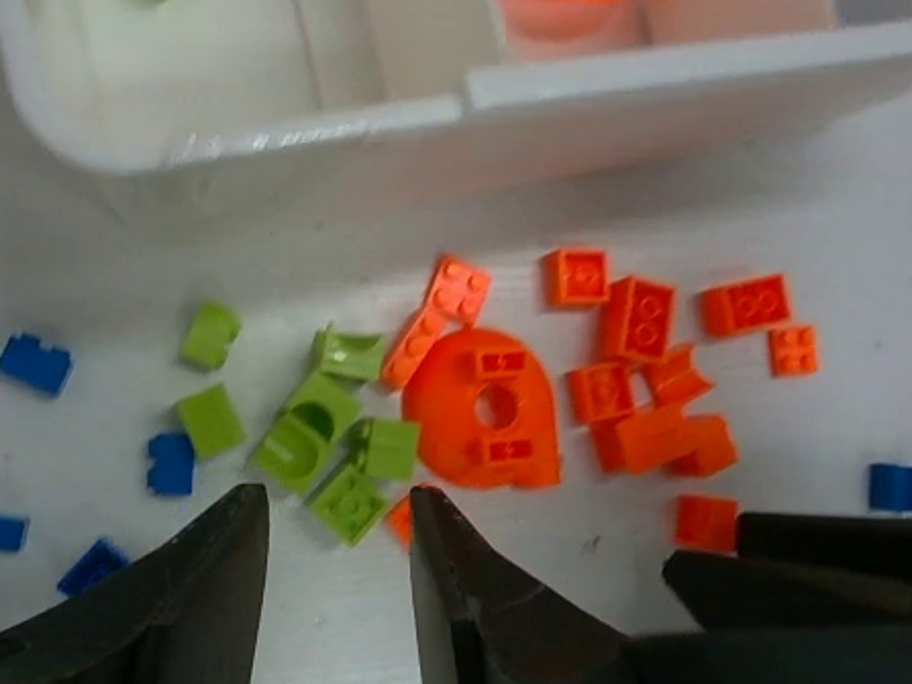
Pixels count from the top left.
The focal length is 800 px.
(1) After a quarter turn clockwise of the image, which of the green brick at column 349, row 505 or the small blue brick at column 37, row 364 lies closer to the right edge?
A. the small blue brick B. the green brick
Solution: A
(2) Measured horizontally, which is nearer the right border of the photo: the lime green lego at column 209, row 419 or the small blue brick at column 37, row 364?
A. the lime green lego B. the small blue brick
Solution: A
(3) Looking at the front of a transparency of this image, is the small blue brick at column 37, row 364 on the left or right of the lime green lego at column 209, row 419?
A. right B. left
Solution: B
